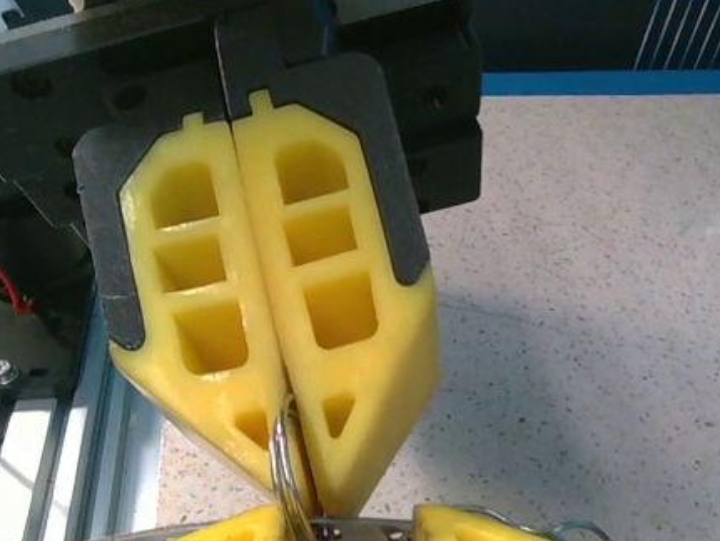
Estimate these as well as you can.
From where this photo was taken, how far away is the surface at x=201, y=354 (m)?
0.105 m.

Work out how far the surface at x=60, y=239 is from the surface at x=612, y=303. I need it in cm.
Approximately 34.4 cm.

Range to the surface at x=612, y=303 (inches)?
Depth: 17.0 in.

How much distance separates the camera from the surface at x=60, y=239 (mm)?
Close to 367 mm.

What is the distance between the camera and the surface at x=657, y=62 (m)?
The camera is 0.745 m from the surface at x=657, y=62.

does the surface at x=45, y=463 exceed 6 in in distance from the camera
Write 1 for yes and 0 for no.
1

